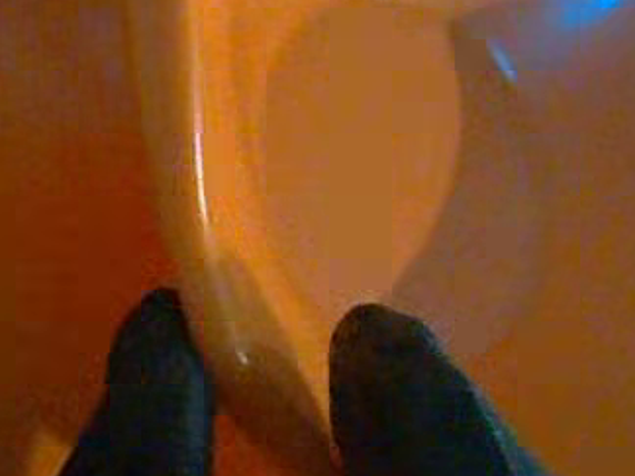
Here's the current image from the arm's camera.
Point (x=277, y=93) appears at a camera distance of 152 mm.
The camera is separated from point (x=586, y=0) by 200 mm.
The z-distance from the camera to point (x=461, y=118) is 185 mm.
The distance from the camera to point (x=320, y=143) exceeds that to point (x=118, y=443) by 90 mm.
